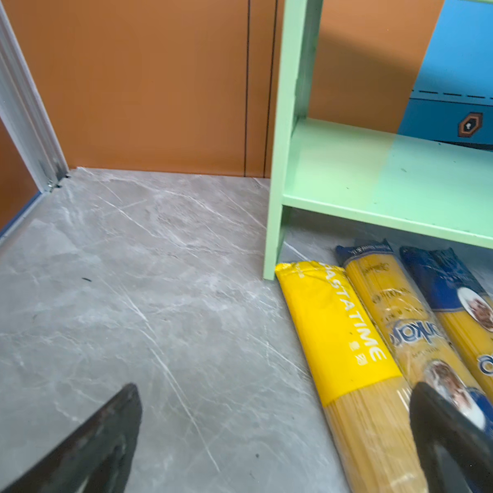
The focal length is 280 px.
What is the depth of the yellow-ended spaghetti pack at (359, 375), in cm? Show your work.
Actual size ≈ 7.4 cm
Opposite edges: (317, 390), (395, 363)
Size in the image = √((395 - 317)² + (390 - 363)²) = 83 px
Depth = focal length × actual size / size in the image = 280 × 7.4 / 83 = 25.0 cm
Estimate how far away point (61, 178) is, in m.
0.500
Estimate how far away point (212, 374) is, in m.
0.261
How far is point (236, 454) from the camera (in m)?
0.219
